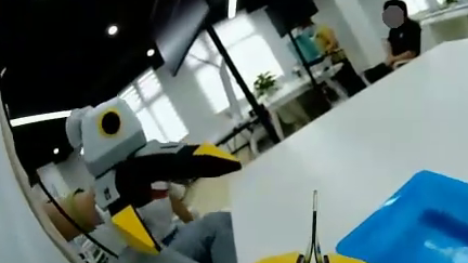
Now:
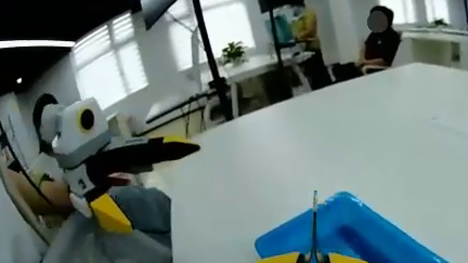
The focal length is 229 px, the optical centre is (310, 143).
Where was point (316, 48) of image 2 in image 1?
[343, 58]
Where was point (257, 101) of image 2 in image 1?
[299, 123]
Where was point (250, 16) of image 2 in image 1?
[271, 45]
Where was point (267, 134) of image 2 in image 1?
[319, 145]
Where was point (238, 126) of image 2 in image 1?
[287, 144]
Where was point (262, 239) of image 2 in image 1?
[343, 242]
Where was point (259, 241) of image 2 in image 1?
[340, 245]
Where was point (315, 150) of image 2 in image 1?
[374, 147]
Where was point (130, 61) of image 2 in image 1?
[165, 114]
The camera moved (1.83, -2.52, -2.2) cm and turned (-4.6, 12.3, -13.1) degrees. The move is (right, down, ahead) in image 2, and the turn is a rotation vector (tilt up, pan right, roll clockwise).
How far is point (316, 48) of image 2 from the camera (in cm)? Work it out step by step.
Same point in image 1: (343, 58)
Lens distortion: too large to triangulate
Depth by eye ~ 248.5 cm
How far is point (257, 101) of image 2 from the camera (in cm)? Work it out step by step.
Same point in image 1: (299, 123)
Lens distortion: small
Without the rotation = (299, 123) rotated by (4.6, -12.3, 13.1) degrees = (256, 96)
Disparity in y = 96 - 101 = -5 px, too small to triangulate
Depth by eye ~ 288.8 cm
